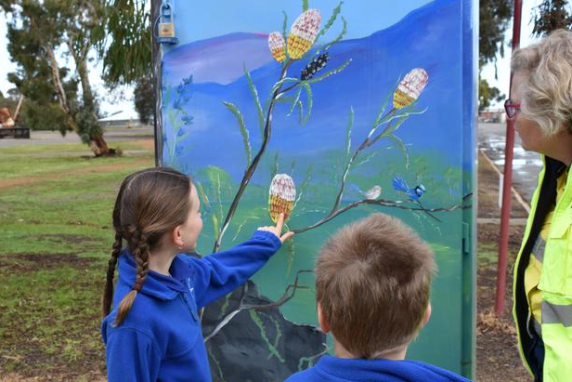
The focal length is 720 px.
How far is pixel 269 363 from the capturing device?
2.60 meters

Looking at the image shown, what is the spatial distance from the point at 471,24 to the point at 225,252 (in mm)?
1081

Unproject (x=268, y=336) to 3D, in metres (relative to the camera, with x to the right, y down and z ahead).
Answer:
(-0.06, 0.53, 2.60)

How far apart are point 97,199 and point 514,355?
9.99 meters

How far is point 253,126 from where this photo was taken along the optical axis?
2516 mm

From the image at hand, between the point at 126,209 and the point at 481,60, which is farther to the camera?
the point at 481,60

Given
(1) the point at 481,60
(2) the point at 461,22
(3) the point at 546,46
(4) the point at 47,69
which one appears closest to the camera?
(3) the point at 546,46

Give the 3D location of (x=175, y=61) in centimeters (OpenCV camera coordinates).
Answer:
(-39, -46, 255)

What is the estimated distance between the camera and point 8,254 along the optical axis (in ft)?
26.9

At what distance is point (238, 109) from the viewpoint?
99.1 inches

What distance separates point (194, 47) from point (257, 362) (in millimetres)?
1151

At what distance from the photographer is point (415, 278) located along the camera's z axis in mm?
1327

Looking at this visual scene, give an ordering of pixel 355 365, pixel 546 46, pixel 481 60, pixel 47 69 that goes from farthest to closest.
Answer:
pixel 47 69 → pixel 481 60 → pixel 546 46 → pixel 355 365

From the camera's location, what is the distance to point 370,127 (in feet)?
7.95

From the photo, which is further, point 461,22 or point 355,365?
point 461,22

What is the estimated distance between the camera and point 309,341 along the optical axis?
2.57 meters

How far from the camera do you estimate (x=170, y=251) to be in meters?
2.10

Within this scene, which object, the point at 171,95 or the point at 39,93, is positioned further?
the point at 39,93

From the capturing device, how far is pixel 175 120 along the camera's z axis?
2565 millimetres

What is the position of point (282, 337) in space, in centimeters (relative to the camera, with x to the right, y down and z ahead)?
(-1, 53, 258)

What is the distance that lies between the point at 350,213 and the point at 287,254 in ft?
0.88

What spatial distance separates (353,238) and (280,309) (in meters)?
1.27

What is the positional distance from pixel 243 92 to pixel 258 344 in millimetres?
908
